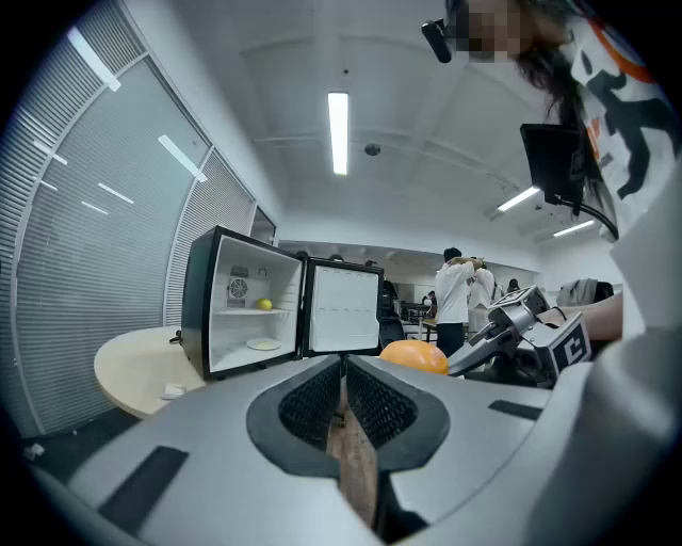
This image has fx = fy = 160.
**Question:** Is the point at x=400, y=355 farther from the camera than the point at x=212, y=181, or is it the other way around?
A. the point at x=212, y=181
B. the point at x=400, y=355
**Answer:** A.

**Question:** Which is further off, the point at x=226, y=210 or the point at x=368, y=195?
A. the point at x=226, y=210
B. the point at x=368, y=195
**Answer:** B.

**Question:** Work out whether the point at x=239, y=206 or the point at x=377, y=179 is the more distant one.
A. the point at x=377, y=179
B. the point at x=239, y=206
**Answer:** A.

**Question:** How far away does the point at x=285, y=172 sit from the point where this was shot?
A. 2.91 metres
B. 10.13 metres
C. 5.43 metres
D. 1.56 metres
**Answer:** A.

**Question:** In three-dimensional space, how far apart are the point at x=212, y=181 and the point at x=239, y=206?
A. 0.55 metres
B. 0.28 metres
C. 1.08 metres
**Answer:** A.

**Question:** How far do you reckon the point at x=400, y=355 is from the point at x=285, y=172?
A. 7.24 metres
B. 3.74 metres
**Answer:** B.

